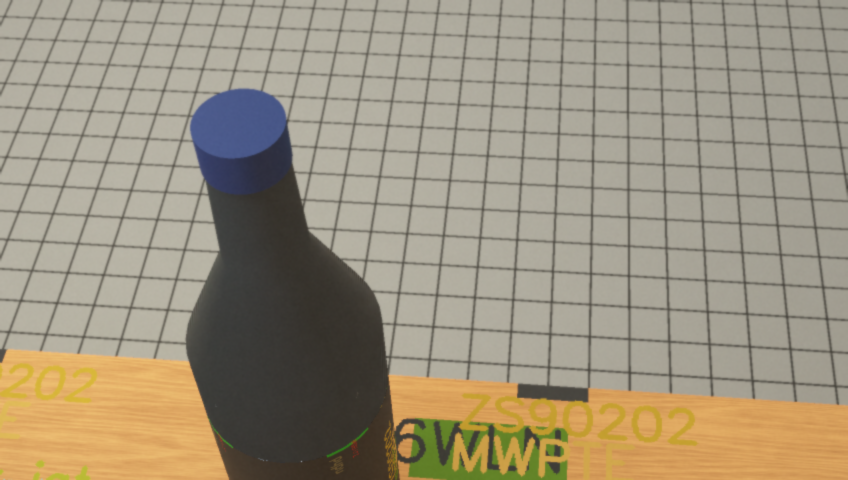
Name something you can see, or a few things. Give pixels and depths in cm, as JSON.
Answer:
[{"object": "bottle", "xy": [282, 316], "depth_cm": 42.5}]

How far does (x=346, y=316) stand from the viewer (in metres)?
0.444

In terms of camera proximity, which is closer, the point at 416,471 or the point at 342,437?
the point at 342,437

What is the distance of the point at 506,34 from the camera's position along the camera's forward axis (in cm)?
190.2

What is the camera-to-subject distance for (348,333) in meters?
0.445

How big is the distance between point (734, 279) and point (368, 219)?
49.8 cm

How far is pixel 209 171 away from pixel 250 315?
0.220 ft

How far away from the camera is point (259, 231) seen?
0.397m

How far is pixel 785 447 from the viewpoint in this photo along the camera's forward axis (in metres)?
0.636

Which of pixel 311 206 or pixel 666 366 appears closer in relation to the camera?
pixel 666 366

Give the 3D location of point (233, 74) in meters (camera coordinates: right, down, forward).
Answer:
(-0.293, -0.254, 1.867)

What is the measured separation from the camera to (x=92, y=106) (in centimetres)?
183.5

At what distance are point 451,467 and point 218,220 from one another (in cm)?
27.9

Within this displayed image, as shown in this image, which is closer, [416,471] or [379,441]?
[379,441]

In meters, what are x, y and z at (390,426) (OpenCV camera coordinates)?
(-0.014, 0.079, 0.515)

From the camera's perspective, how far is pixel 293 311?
1.397 ft

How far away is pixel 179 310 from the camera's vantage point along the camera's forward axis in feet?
5.234

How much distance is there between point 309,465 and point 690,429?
25.1 cm
